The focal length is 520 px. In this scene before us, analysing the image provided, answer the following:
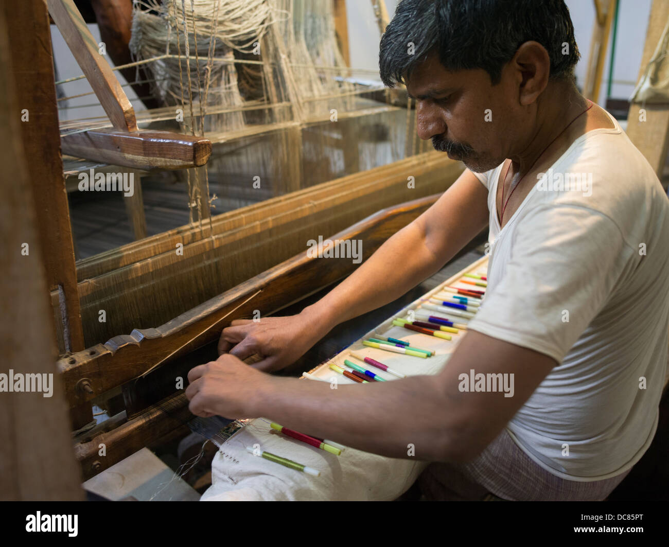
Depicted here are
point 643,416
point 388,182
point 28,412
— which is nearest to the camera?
point 28,412

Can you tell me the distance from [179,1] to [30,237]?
165 centimetres

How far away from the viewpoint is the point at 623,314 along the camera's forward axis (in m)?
0.83

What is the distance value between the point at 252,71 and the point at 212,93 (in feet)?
0.75

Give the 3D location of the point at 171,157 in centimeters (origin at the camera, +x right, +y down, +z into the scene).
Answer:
(-32, -23, 104)

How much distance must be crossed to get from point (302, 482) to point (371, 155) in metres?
2.28

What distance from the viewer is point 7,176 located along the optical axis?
390 millimetres

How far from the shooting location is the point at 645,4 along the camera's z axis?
469 centimetres

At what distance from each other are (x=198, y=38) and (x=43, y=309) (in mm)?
1911

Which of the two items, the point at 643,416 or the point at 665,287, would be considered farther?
the point at 643,416

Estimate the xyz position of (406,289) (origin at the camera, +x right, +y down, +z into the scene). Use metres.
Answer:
(0.19, 0.04, 1.36)

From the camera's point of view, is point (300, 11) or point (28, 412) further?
point (300, 11)

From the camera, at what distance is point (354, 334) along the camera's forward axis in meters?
1.50

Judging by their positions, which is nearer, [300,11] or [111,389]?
[111,389]

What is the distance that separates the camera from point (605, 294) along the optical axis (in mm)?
722

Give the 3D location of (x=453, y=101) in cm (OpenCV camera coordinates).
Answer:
(19, -27, 83)

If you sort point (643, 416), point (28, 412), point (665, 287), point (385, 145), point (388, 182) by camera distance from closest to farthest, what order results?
point (28, 412) → point (665, 287) → point (643, 416) → point (388, 182) → point (385, 145)

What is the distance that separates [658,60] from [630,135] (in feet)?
1.21

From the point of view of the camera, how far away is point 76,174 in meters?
1.67

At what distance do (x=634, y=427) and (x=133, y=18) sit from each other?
85.1 inches

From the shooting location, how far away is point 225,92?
7.49 feet

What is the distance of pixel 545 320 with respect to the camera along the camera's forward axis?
2.17ft

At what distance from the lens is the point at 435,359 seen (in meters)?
1.21
